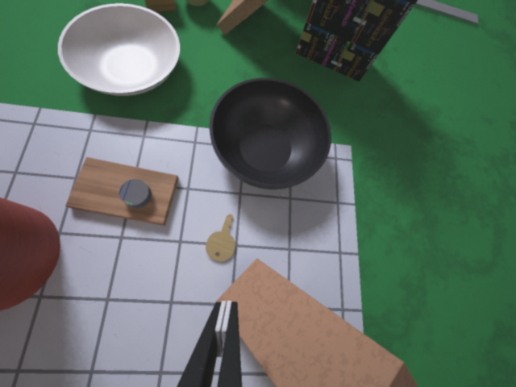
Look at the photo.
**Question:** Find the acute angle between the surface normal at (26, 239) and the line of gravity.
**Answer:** 90 degrees

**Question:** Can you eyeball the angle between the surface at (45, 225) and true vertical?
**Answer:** 0 degrees

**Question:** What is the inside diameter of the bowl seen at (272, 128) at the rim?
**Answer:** 11 centimeters

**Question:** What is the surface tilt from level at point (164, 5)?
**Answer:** 90 degrees

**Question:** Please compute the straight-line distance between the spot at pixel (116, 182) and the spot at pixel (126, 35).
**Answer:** 18 centimeters

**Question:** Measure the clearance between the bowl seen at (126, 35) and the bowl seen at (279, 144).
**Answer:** 6 centimeters

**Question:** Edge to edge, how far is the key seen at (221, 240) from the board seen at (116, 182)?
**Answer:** 4 centimeters

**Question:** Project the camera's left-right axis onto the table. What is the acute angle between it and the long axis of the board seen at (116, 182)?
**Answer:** 9 degrees

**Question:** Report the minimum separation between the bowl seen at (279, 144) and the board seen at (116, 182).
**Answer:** 4 centimeters

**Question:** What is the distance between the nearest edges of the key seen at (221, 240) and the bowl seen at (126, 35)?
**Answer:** 15 centimeters

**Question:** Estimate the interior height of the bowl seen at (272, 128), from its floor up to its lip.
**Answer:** 4 centimeters

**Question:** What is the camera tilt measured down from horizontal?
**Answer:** 71 degrees

